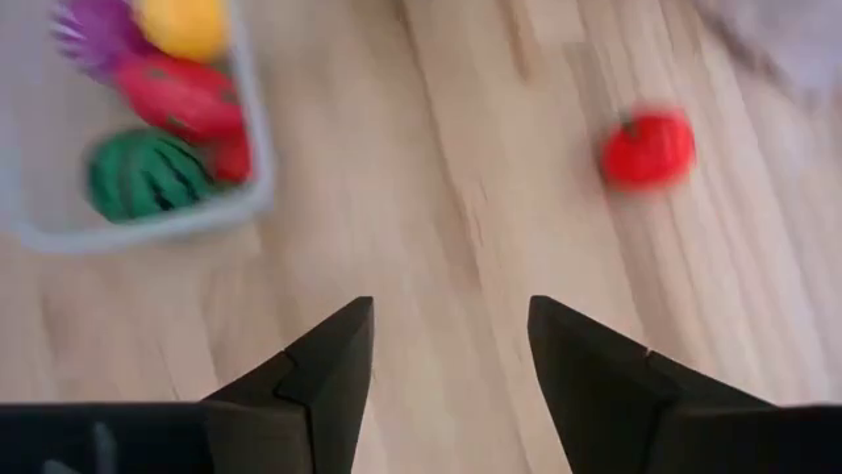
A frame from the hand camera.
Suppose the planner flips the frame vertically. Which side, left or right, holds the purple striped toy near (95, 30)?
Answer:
Left.
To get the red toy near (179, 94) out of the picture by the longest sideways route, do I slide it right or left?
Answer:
Right.
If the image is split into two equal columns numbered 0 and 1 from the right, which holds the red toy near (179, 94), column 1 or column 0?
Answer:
Column 1.
